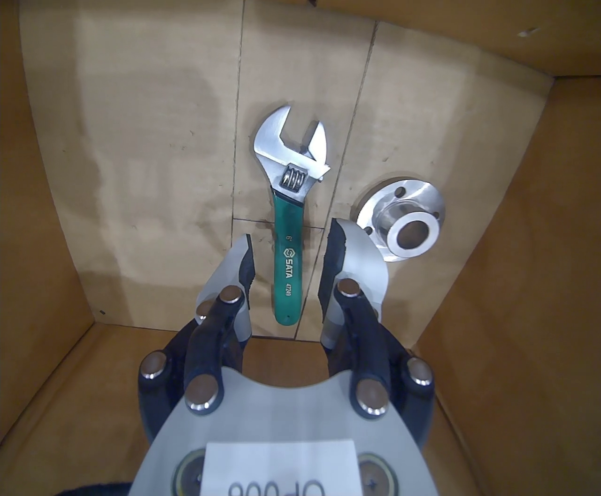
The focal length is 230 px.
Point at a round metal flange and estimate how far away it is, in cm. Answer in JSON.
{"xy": [401, 216], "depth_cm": 12.1}
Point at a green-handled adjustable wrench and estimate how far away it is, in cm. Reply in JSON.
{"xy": [291, 171], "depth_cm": 12.3}
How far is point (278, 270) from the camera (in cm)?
15.4
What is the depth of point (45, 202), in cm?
12.8
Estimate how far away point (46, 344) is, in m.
0.135
